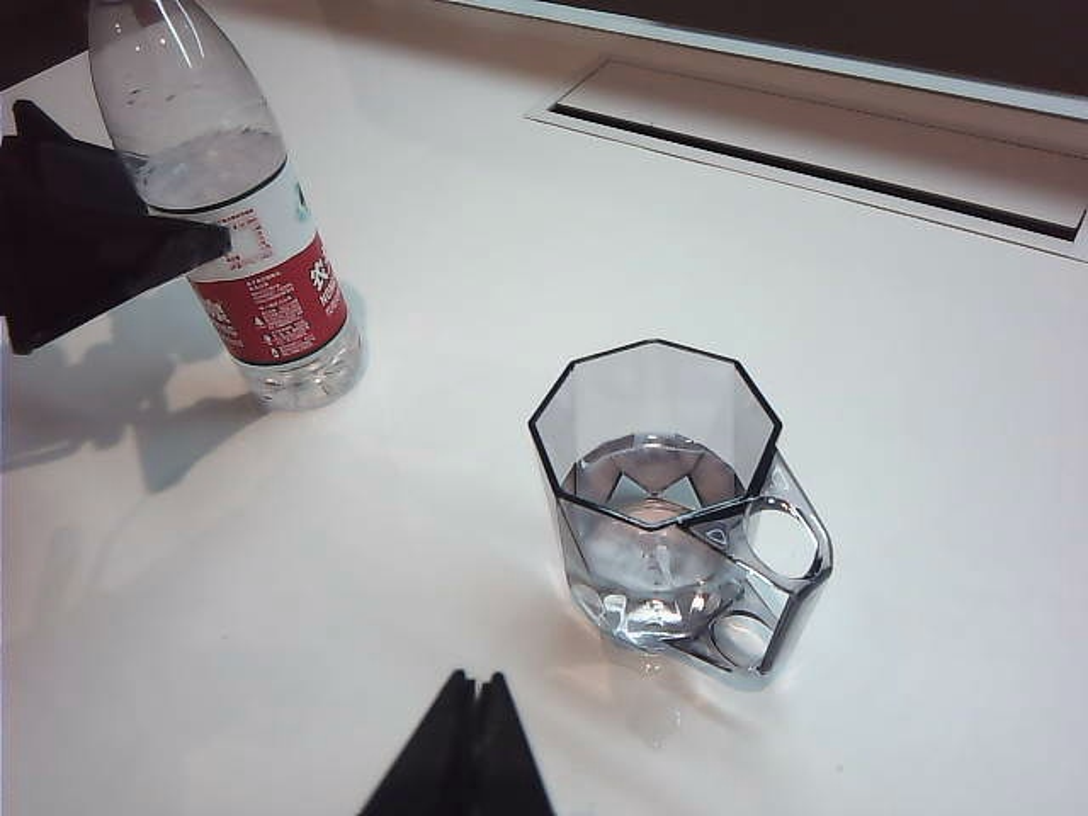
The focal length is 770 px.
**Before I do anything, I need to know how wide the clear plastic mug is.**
8cm

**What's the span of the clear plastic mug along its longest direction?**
13cm

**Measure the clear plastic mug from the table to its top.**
10cm

